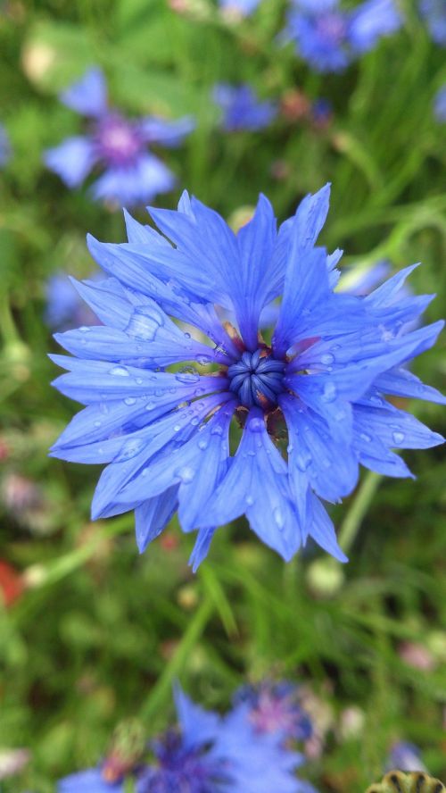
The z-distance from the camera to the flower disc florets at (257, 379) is 0.16 m.
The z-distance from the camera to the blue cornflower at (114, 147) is 0.29 m.
